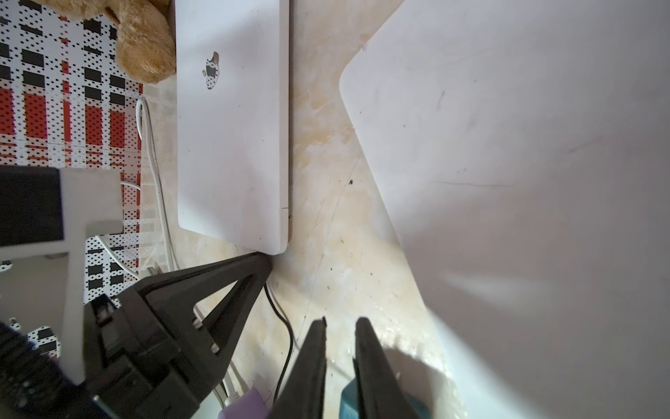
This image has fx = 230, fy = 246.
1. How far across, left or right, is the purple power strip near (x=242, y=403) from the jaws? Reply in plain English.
Roughly 85mm left for the purple power strip near (x=242, y=403).
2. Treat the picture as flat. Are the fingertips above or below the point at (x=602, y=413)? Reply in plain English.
In the picture, the fingertips are above the point at (x=602, y=413).
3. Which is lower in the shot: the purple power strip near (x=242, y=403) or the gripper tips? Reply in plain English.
In the shot, the purple power strip near (x=242, y=403) appears lower than the gripper tips.
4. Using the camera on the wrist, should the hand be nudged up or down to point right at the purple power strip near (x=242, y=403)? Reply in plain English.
Go down.
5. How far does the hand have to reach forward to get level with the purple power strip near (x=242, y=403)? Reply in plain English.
50mm more.
